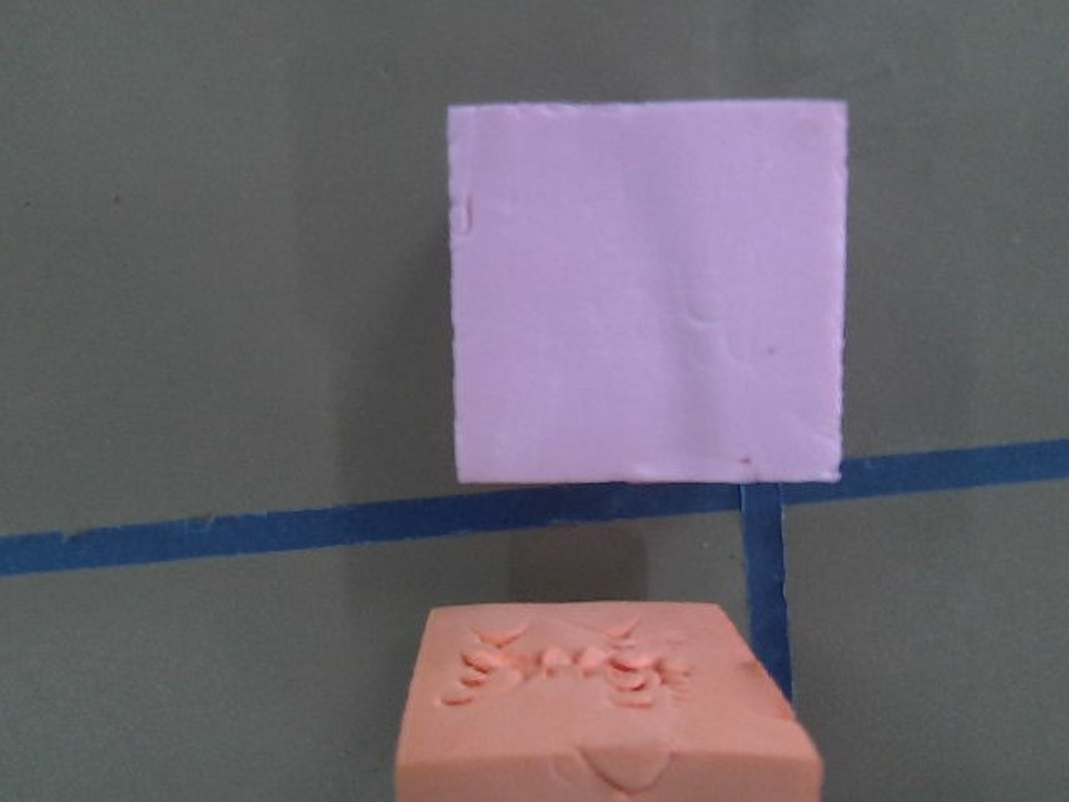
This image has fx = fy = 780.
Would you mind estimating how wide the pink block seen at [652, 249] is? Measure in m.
0.061 meters.
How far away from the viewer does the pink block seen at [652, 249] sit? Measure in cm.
12.1 centimeters.
